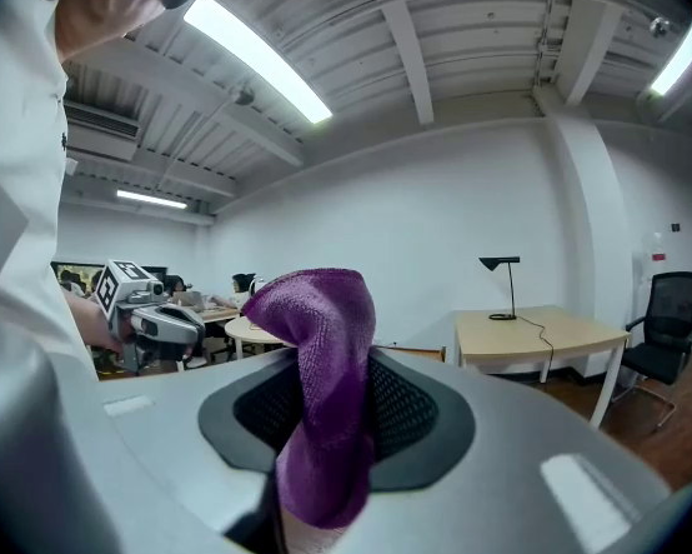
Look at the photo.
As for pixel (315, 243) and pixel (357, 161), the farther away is pixel (315, 243).
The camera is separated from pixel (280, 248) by 250 cm.
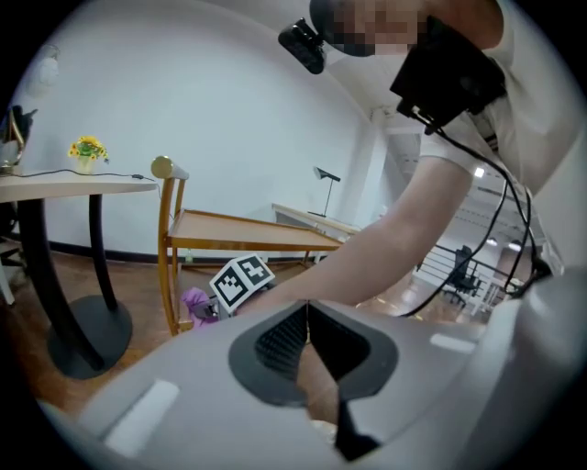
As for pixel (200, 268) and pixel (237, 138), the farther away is pixel (237, 138).
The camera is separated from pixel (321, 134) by 134 cm.
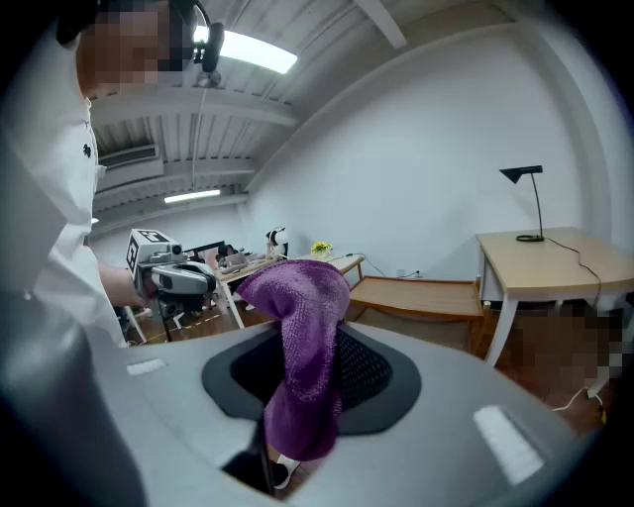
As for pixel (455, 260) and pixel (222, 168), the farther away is pixel (222, 168).
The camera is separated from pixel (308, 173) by 197 cm.
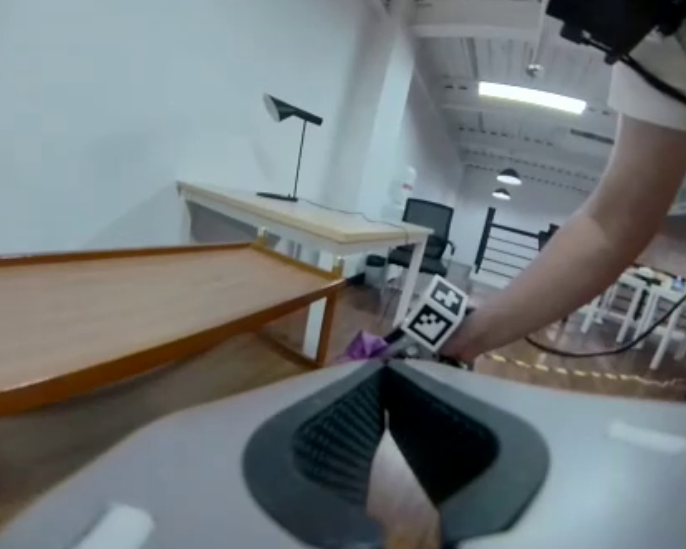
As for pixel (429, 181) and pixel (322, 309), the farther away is pixel (429, 181).
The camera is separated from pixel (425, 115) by 265 cm.
